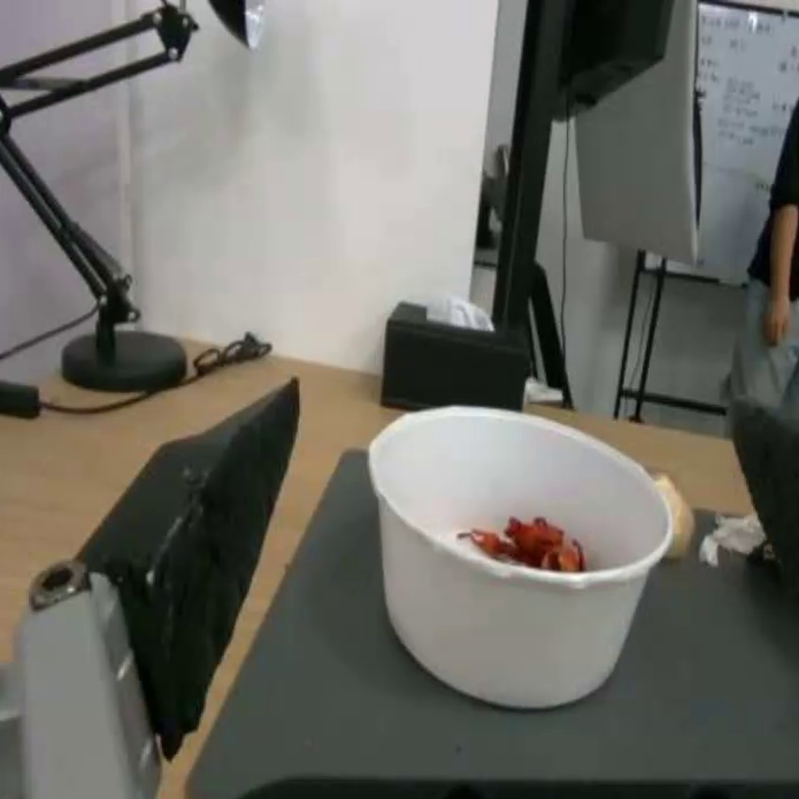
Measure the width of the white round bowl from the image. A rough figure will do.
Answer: Probably around 18 centimeters.
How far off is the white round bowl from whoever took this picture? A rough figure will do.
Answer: Somewhere near 34 centimeters.
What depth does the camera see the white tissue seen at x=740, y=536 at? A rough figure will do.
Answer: Close to 59 centimeters.
